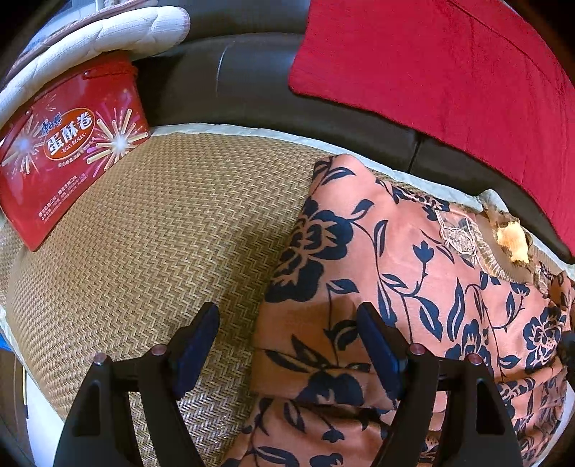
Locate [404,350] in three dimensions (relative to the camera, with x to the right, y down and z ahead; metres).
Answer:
(0.046, 0.041, 0.072)

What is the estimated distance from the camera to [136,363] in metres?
0.063

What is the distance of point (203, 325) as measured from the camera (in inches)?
3.56

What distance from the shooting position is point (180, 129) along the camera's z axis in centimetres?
30.9

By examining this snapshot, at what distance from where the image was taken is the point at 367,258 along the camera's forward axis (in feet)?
0.498

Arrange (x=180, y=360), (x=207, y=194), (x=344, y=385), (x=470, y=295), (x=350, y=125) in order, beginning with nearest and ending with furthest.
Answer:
(x=180, y=360), (x=344, y=385), (x=470, y=295), (x=207, y=194), (x=350, y=125)

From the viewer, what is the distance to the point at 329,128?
0.996 feet

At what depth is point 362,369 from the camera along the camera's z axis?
4.38 inches

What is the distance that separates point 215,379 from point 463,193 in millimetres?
411

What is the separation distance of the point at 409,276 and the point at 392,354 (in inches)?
3.91

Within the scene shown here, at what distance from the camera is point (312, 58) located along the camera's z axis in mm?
233

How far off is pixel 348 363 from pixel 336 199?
0.385 ft

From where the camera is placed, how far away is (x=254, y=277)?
163 millimetres

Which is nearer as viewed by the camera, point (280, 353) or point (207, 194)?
point (280, 353)

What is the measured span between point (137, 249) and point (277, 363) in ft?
0.515

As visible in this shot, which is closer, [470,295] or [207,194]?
[470,295]

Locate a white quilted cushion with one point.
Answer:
(107, 36)

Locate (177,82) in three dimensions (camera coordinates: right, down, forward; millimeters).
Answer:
(-193, -291, 276)

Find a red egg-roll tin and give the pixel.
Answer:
[68, 151]

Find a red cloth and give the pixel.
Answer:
(449, 60)

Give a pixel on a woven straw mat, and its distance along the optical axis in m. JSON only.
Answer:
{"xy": [161, 244], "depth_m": 0.174}
